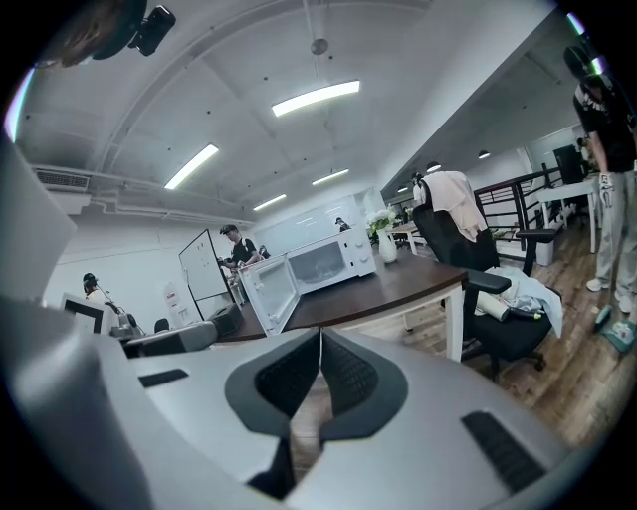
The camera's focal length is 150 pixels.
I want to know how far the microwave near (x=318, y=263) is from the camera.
about 31.5in
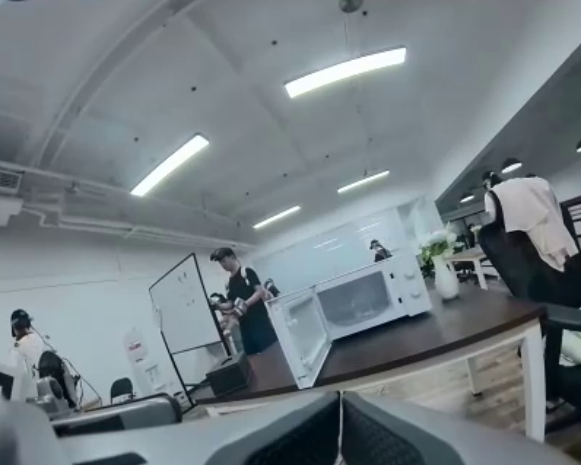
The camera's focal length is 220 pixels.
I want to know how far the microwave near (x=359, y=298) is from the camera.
about 32.2in
